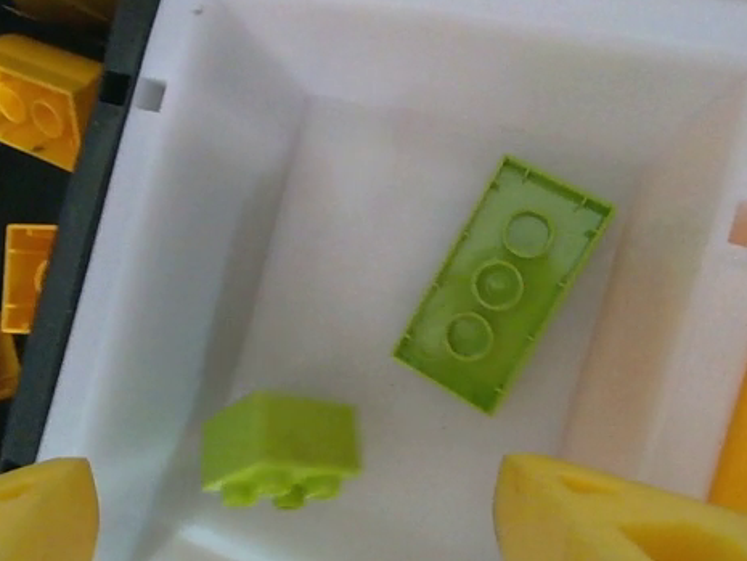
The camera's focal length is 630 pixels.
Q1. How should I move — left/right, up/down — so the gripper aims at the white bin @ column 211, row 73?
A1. 1.8 centimetres left; 4.6 centimetres up

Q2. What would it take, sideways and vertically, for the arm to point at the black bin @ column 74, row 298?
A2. 4.7 centimetres left; 0.2 centimetres up

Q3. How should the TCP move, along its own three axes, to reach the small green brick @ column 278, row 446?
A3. 0.3 centimetres left; 4.8 centimetres down; 6.0 centimetres forward

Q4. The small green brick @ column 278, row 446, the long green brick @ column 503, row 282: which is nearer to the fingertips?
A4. the small green brick

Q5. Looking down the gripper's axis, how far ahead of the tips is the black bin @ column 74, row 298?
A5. 5.1 centimetres

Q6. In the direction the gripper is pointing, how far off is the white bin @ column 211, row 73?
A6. 7.8 centimetres

